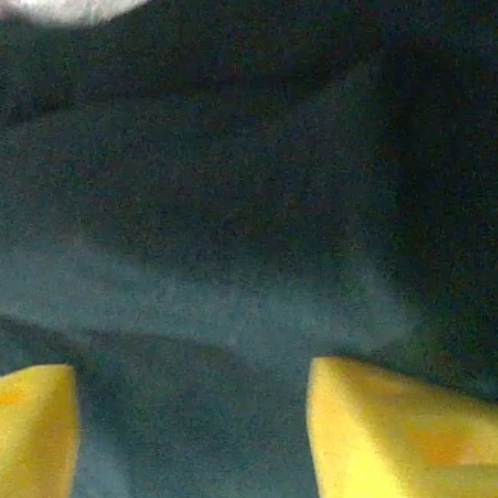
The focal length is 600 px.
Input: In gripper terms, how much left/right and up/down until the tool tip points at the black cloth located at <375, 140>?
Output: right 2.1 cm; up 4.4 cm
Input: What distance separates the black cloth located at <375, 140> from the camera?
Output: 7.1 cm
